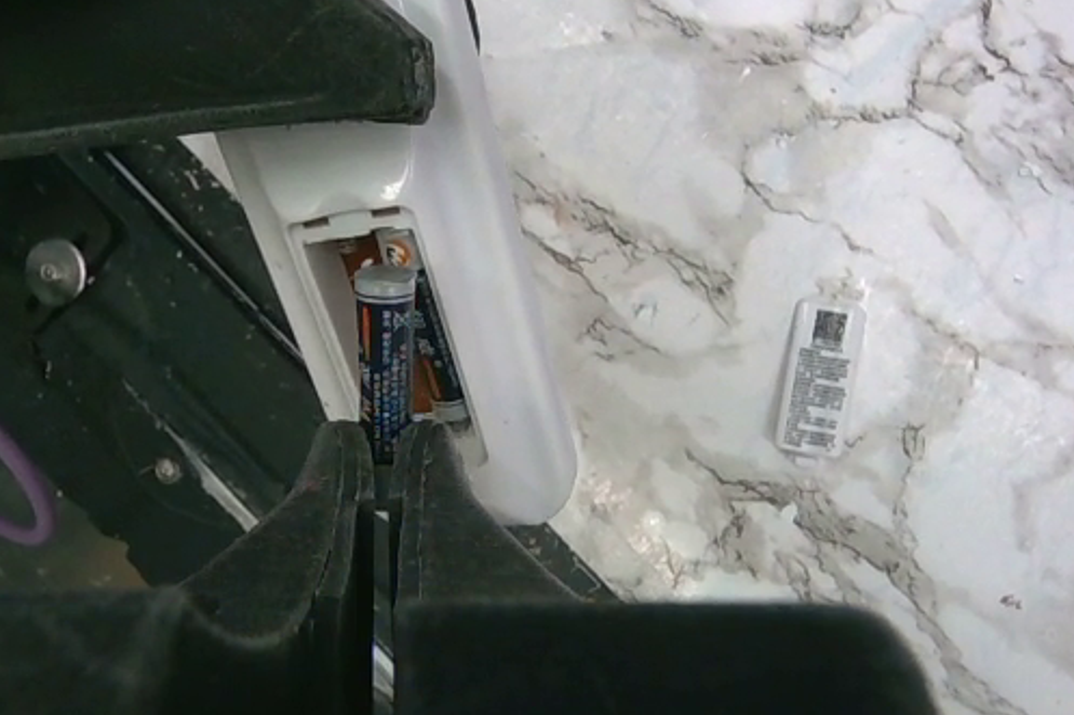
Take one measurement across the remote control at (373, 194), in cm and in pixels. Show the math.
True span ≈ 4.7 cm
Endpoints: (251, 225), (503, 162)
Span in the image = √((503 - 251)² + (225 - 162)²) = 260 px
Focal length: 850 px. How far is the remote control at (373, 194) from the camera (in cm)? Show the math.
Distance = focal length × true span / span in the image = 850 × 4.7 / 260 = 15.4 cm
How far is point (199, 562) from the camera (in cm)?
37.7
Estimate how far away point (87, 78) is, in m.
0.130
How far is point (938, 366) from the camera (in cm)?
30.5
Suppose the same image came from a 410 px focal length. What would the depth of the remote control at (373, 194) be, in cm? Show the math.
Distance = focal length × true span / span in the image = 410 × 4.7 / 260 = 7.4 cm
